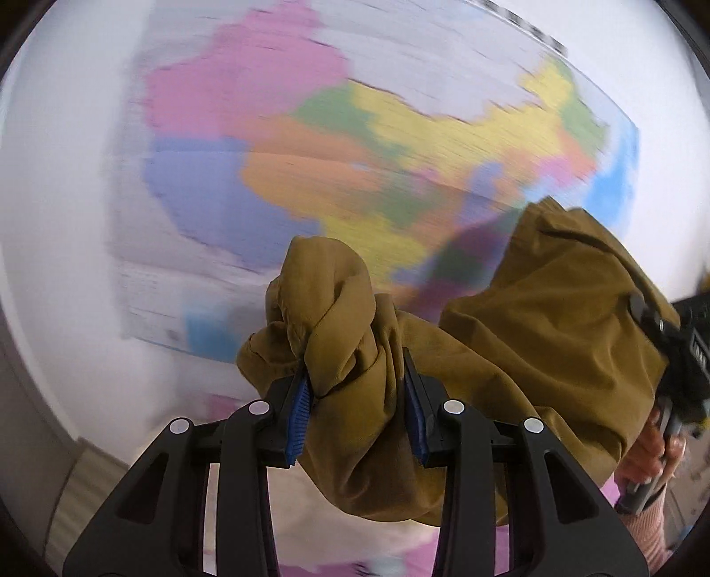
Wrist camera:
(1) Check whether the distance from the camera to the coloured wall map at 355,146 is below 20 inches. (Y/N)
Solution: Y
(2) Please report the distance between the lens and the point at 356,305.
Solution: 4.6 inches
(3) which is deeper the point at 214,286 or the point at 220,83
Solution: the point at 214,286
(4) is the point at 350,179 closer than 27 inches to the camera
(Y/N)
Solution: Y
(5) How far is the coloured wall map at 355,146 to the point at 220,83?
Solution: 7.5 inches
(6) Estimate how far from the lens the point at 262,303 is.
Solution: 14.7 inches
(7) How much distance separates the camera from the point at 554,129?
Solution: 9.7 inches
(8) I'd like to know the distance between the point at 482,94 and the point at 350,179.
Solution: 7.7 inches
